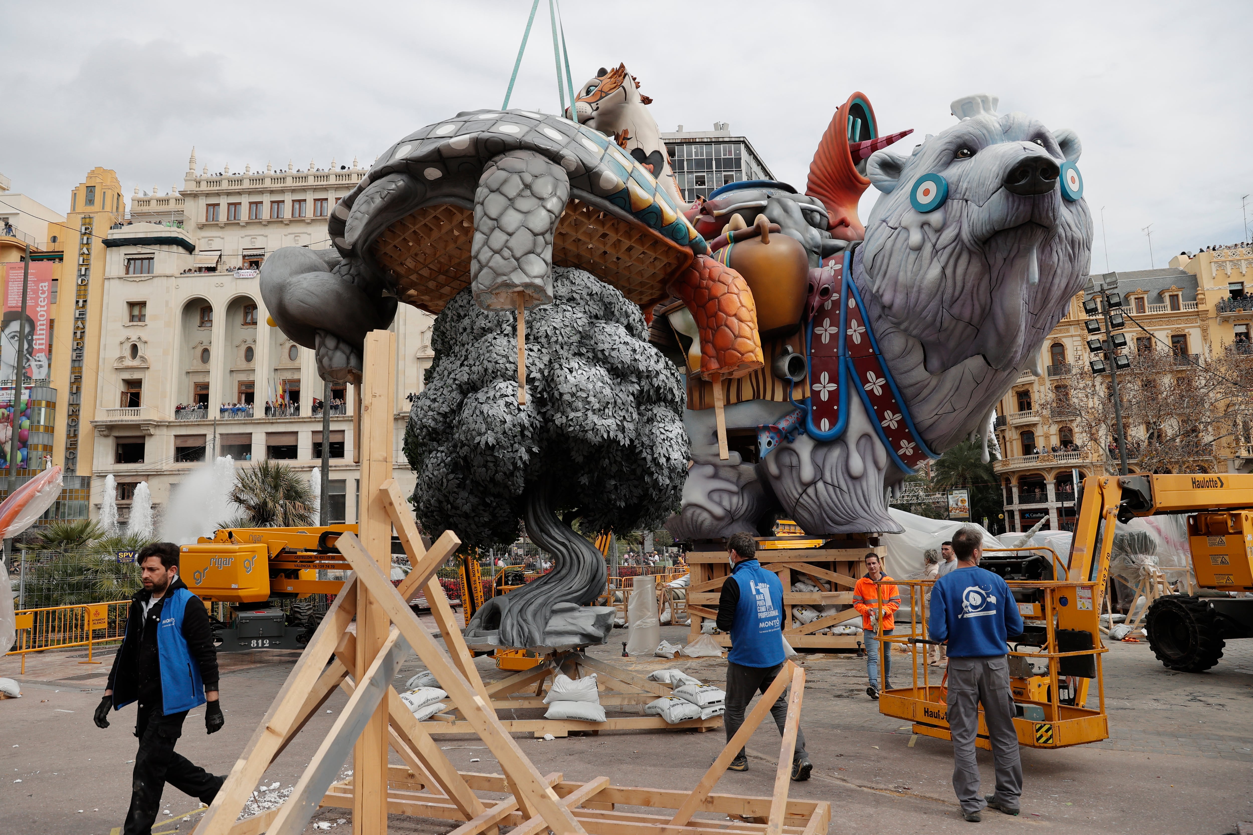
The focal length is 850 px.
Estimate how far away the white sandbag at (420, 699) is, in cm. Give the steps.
Endpoints: (407, 706), (443, 689)
True size ~ 31.3 cm
Size in the image = sqrt((443 - 407)**2 + (706 - 689)**2) = 40 px
Distance = focal length * true size / size in the image = 850 * 31.3 / 40 = 665.1 cm
